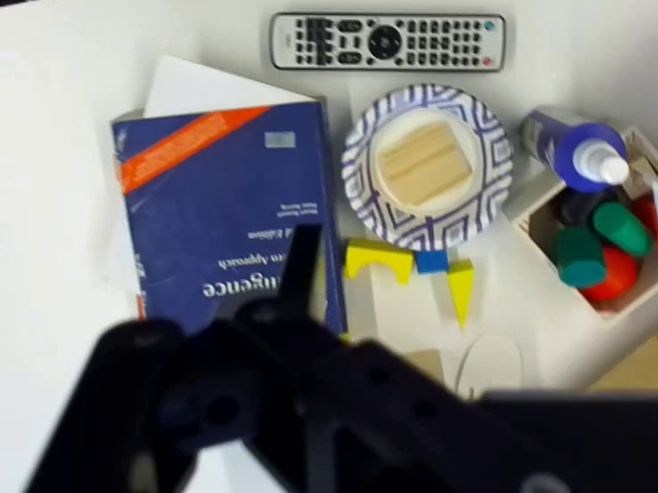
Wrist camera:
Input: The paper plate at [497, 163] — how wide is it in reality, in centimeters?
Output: 15.4 centimeters.
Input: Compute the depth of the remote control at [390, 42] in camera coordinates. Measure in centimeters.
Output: 58.8 centimeters.
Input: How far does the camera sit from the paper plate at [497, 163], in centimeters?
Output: 58.2 centimeters.
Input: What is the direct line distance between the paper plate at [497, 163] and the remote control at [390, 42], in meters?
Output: 0.145 meters.
